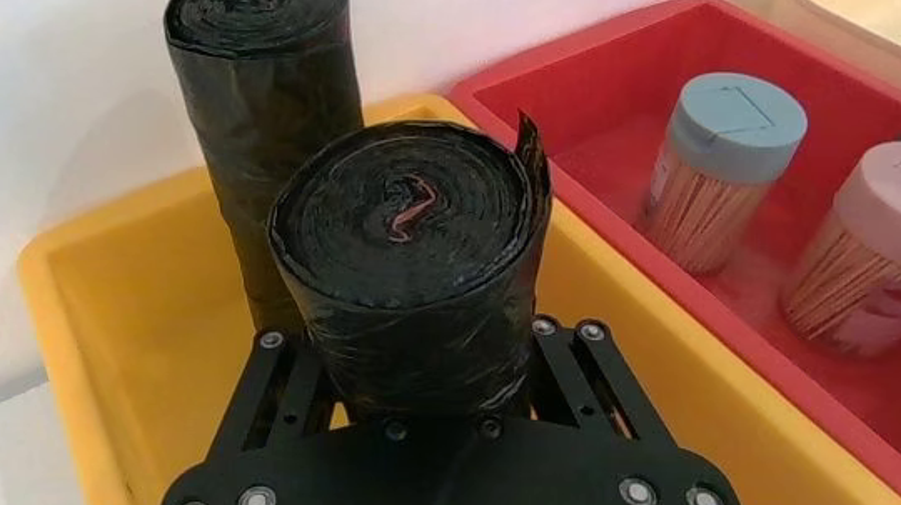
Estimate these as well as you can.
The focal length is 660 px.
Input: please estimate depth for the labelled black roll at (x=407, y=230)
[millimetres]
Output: 110 millimetres
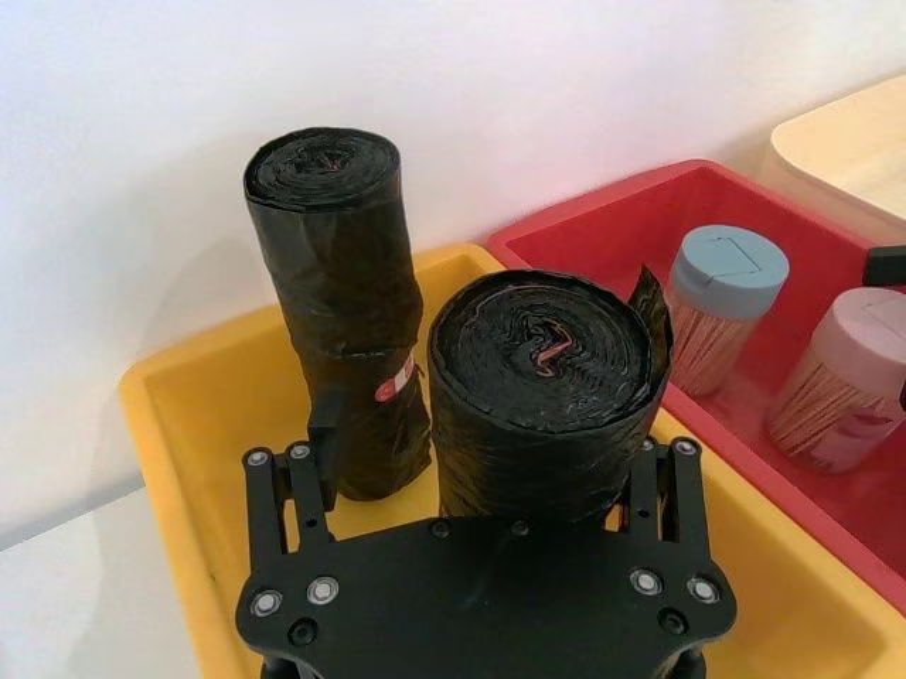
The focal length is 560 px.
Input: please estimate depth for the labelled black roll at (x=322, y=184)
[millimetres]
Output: 149 millimetres
